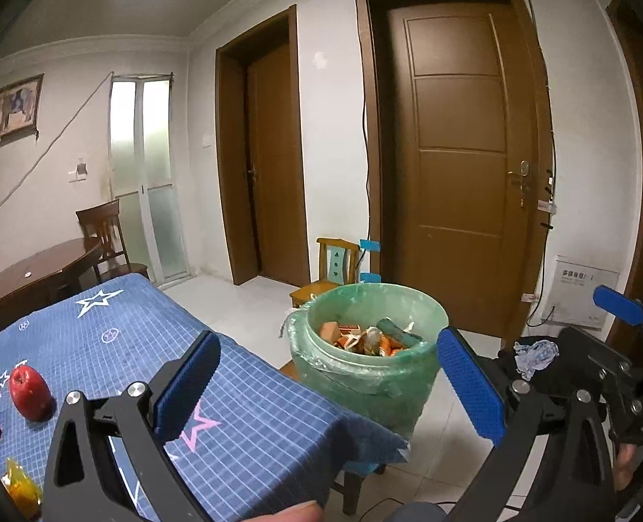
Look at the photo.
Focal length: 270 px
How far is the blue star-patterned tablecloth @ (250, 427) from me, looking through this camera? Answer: Roughly 0.20 m
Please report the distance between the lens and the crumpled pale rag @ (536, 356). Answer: Roughly 0.81 m
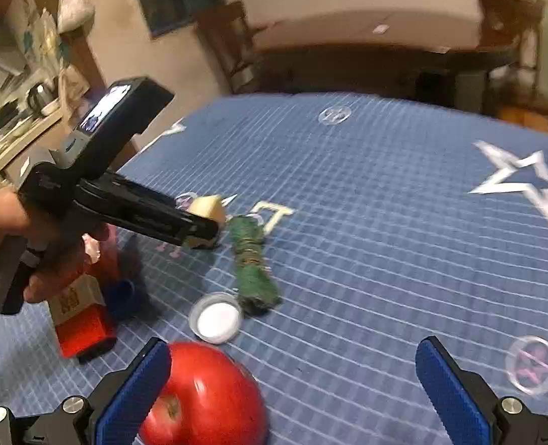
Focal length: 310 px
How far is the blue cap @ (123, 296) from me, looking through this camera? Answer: Roughly 0.25 m
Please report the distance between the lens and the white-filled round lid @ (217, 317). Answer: Roughly 0.21 m
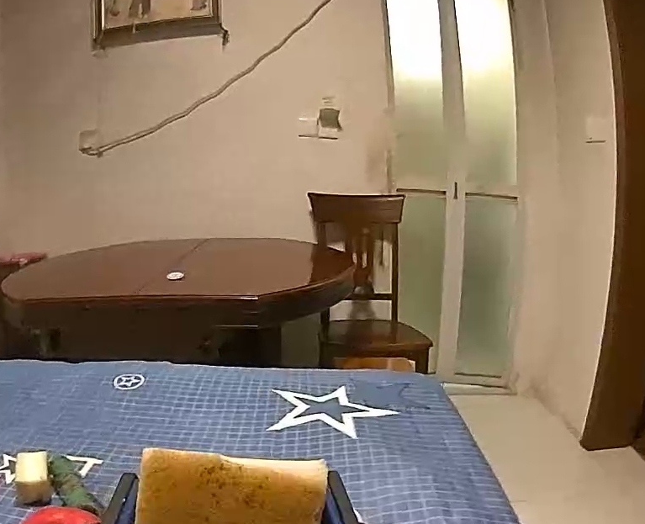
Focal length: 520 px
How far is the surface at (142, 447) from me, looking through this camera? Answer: Roughly 0.46 m
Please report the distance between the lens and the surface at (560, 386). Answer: Roughly 2.23 m
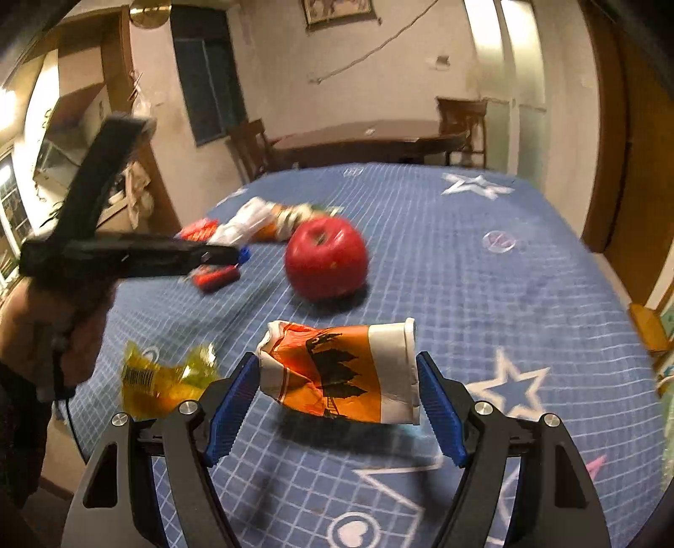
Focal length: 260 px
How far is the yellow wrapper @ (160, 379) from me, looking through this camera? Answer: Roughly 0.15 m
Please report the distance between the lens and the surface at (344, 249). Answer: Roughly 0.21 m
